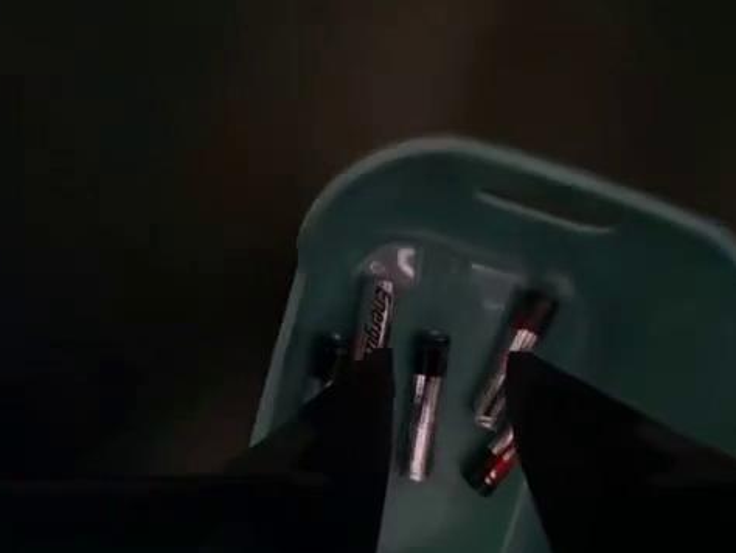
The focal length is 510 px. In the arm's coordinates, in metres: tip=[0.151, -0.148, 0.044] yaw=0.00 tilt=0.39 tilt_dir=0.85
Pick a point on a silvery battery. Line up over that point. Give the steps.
Silvery battery: pixel (378, 295)
Going straight down, the gripper lands at: (394, 338)
Error right in the picture ≈ -0.006 m
Error up in the picture ≈ 0.013 m
Picture right, in the arm's axes = (cos(yaw), sin(yaw)) = (cos(0.00), sin(0.00)) = (1.000, 0.000)
Picture up, in the arm's axes = (-sin(yaw), cos(yaw)) = (0.000, 1.000)
Move = error right × picture right + error up × picture up = -0.006 × (1.000, 0.000) + 0.013 × (0.000, 1.000) = (-0.006, 0.013) m
New position = tip + move = (0.151, -0.148) + (-0.006, 0.013) = (0.145, -0.135) m
Distance to move = √((-0.006)² + 0.013²) = 0.014 m
Lined up before the move (within 0.02 m)? 0.014 < 0.02, so yes
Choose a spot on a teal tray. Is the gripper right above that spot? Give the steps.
Teal tray: pixel (510, 219)
Going straight down, the gripper lands at: (394, 338)
Error right in the picture ≈ 0.029 m
Error up in the picture ≈ 0.036 m
Picture right, in the arm's axes = (cos(yaw), sin(yaw)) = (cos(0.00), sin(0.00)) = (1.000, 0.000)
Picture up, in the arm's axes = (-sin(yaw), cos(yaw)) = (0.000, 1.000)
Move = error right × picture right + error up × picture up = 0.029 × (1.000, 0.000) + 0.036 × (0.000, 1.000) = (0.029, 0.036) m
New position = tip + move = (0.151, -0.148) + (0.029, 0.036) = (0.180, -0.112) m
Distance to move = √(0.029² + 0.036²) = 0.046 m
Lined up (within 0.02 m)? 0.046 ≥ 0.02, so no
